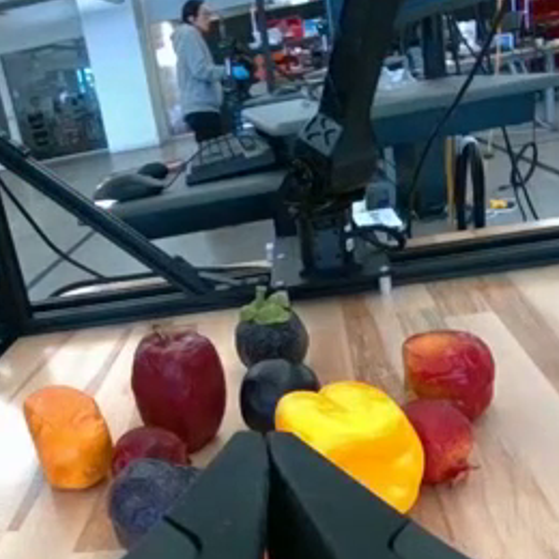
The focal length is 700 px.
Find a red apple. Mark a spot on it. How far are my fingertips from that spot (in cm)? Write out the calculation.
Where the fingertips would meet: at (270, 465), depth ~ 10.9 cm
Red apple: at (448, 360), depth ~ 43.6 cm
Forward = object depth - fingertip depth = 43.6 - 10.9 = 32.7 cm
Right of the fingertips ~ 14.2 cm
Down from the fingertips ~ -1.0 cm
Distance = sqrt(forward**2 + right**2 + down**2) = sqrt(32.7**2 + 14.2**2 + (-1.0)**2) = 35.7 cm
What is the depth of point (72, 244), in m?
0.90
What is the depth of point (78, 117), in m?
4.29
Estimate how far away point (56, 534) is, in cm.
42.2
